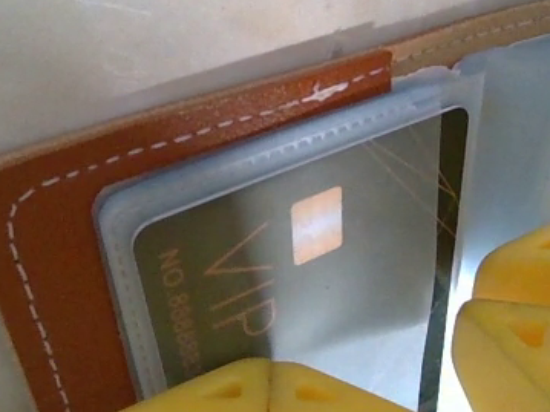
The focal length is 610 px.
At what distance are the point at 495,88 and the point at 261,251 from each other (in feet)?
0.16

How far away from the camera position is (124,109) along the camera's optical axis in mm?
69

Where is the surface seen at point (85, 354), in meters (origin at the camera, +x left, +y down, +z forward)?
(0.024, 0.019, 0.077)

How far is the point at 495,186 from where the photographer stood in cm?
10.9

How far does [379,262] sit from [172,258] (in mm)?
38

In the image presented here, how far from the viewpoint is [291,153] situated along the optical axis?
0.258 ft

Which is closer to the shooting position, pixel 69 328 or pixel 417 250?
pixel 69 328

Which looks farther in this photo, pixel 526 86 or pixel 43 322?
pixel 526 86

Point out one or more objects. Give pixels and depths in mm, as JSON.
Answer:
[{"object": "card holder", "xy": [46, 244], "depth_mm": 68}, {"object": "dark card", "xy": [290, 261], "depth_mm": 87}]

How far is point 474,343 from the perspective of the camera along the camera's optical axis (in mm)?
97

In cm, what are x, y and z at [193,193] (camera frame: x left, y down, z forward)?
(1.0, -0.2, 7.3)

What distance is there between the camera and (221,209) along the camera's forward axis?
7.6 centimetres

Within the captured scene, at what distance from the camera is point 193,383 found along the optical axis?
3.25 inches

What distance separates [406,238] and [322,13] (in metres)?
0.04

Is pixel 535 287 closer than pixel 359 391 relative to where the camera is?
No

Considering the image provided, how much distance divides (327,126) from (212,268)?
0.080ft

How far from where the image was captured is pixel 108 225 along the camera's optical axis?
6.9cm

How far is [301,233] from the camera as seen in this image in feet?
0.28
